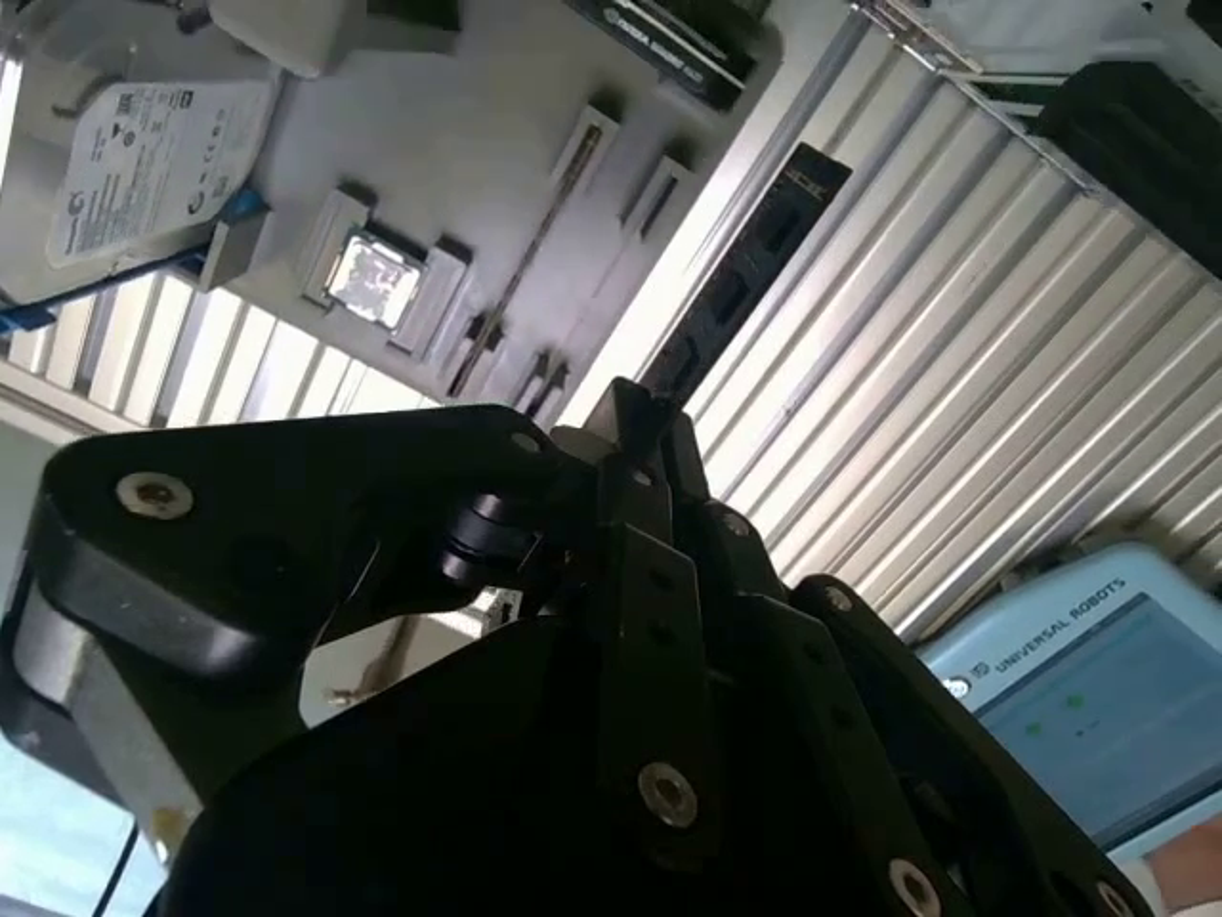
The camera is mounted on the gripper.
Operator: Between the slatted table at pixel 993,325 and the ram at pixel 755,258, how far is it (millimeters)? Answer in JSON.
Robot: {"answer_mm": 266}
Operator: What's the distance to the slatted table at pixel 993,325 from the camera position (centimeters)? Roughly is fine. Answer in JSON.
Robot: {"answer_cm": 35}
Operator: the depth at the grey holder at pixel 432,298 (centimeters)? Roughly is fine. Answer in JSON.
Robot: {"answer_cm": 34}
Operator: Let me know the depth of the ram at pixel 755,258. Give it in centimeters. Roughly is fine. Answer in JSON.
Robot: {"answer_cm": 14}
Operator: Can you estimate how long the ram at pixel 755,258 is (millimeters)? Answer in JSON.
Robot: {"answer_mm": 53}
